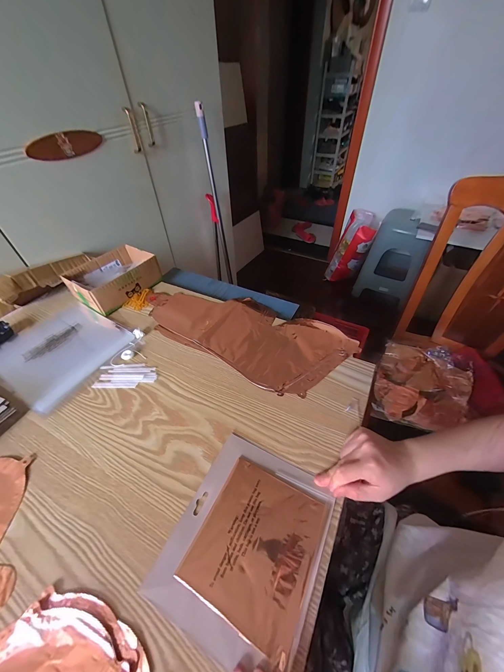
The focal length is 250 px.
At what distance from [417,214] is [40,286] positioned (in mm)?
2103

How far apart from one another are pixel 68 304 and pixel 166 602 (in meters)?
0.634

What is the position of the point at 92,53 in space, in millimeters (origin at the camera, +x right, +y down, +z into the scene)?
(-410, -726, 653)

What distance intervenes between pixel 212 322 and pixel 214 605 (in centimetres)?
43.0

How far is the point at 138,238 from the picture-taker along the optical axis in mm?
890

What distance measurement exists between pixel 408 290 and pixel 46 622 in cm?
219.3

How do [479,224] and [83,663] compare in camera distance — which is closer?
[83,663]

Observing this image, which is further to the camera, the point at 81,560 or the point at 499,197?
the point at 499,197

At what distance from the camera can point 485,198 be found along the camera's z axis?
0.664m

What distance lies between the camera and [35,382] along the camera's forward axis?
471mm

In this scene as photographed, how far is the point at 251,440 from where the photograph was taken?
0.386 metres

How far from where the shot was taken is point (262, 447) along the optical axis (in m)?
0.378

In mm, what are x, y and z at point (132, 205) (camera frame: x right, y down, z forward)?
(-393, -430, 841)

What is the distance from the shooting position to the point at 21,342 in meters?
0.545

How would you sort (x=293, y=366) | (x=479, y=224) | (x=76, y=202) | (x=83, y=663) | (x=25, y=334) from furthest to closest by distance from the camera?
(x=479, y=224) → (x=76, y=202) → (x=25, y=334) → (x=293, y=366) → (x=83, y=663)

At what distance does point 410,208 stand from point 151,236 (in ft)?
6.602

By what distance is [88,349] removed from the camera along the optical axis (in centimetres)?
52.2

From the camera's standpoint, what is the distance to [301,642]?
0.245 m

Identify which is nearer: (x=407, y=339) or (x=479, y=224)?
(x=407, y=339)

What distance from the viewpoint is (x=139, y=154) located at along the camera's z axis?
80.7 centimetres

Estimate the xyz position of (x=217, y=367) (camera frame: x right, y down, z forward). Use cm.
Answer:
(-6.6, 6.0, 48.5)

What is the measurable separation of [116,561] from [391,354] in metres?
0.899

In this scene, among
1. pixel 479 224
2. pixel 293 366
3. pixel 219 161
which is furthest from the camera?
pixel 479 224
